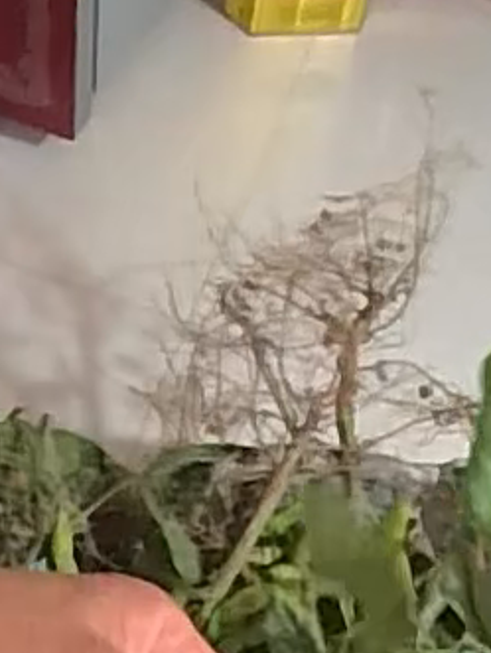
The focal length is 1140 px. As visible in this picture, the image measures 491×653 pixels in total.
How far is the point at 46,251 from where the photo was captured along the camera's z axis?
931 millimetres

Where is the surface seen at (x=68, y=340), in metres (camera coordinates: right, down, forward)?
(-0.138, 0.011, 0.878)

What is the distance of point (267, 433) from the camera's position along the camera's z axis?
2.144 ft

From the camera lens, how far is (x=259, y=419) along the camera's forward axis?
648 millimetres

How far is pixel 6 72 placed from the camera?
96.3cm

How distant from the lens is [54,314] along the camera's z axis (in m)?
0.906

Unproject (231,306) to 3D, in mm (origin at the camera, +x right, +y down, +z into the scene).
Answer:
(-8, -11, 641)

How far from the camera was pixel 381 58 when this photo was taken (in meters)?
1.199

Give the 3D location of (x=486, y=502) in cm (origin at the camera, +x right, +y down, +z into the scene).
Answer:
(6.4, 4.7, 31.0)

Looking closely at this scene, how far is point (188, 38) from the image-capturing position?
1195 mm

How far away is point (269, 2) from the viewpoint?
1.158m

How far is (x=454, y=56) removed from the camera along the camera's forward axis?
47.69 inches
